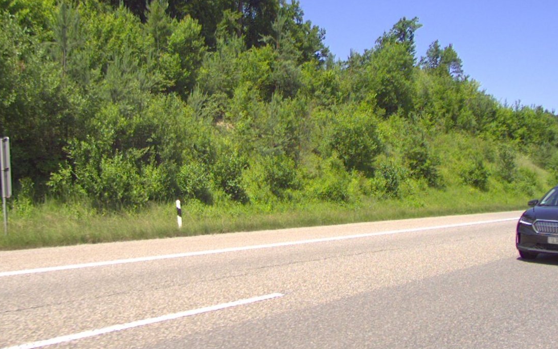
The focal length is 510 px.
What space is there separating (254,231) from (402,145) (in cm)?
2581

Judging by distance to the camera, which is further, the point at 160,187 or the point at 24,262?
the point at 160,187

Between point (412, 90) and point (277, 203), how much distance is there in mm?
33267

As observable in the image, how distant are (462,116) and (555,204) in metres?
55.2

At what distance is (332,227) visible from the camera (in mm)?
18456

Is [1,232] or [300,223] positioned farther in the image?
[300,223]

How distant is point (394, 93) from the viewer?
5186 cm

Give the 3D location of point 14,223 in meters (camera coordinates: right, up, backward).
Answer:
(-6.55, -1.17, -11.74)

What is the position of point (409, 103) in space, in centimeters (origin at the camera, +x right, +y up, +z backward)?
(1267, 682, -5389)

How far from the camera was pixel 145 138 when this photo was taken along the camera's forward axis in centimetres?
1959

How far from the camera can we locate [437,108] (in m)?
58.6

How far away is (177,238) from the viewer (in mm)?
13871

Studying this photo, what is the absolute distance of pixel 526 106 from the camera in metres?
78.6

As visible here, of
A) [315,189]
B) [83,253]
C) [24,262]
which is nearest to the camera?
[24,262]

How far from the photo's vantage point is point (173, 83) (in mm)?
27367

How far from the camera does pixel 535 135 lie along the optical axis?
260 feet

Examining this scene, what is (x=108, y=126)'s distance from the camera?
1636 centimetres

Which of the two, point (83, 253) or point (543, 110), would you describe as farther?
point (543, 110)

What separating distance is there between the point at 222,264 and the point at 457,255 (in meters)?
5.35

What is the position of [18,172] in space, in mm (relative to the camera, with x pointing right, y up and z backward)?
(-8697, 56, -15852)

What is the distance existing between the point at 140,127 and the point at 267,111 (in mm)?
11895

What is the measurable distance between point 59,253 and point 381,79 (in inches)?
1775

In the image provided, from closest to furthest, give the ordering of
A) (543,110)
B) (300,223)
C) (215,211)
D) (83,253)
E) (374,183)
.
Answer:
1. (83,253)
2. (300,223)
3. (215,211)
4. (374,183)
5. (543,110)
